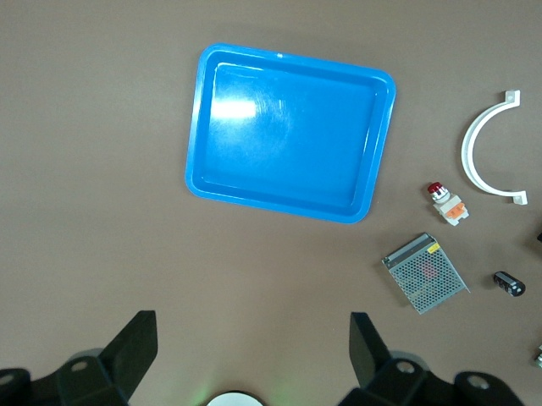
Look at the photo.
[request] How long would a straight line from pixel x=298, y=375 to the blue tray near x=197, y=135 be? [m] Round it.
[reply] About 0.53m.
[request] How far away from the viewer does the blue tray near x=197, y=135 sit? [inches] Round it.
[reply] Looks like 23in.
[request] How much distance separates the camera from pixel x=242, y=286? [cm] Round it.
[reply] 66cm or so.
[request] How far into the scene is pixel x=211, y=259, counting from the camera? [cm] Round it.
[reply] It's roughly 65cm from the lens.
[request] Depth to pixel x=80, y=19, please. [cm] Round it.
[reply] That's 57cm.
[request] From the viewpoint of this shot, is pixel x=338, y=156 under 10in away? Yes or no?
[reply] No.
